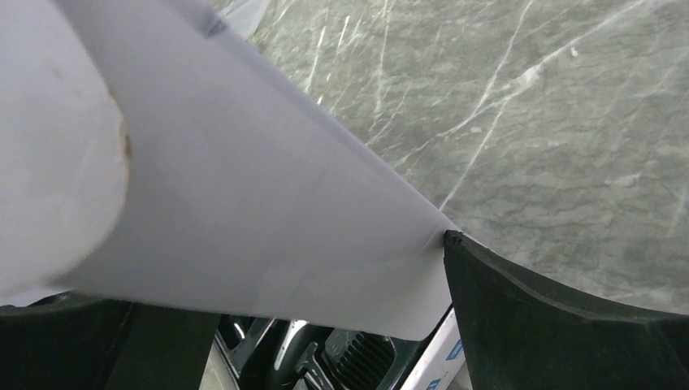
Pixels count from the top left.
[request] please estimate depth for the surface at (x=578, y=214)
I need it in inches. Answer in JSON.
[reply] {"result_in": 8.6}
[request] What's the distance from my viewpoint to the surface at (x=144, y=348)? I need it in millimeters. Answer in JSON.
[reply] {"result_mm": 85}
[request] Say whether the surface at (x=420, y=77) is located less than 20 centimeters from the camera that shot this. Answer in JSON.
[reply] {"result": false}
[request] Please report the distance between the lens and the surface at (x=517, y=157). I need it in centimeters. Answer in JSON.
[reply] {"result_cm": 25.3}
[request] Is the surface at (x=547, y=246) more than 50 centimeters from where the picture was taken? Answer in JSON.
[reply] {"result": false}
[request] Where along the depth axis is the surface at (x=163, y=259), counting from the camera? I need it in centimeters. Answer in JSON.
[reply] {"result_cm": 7.0}
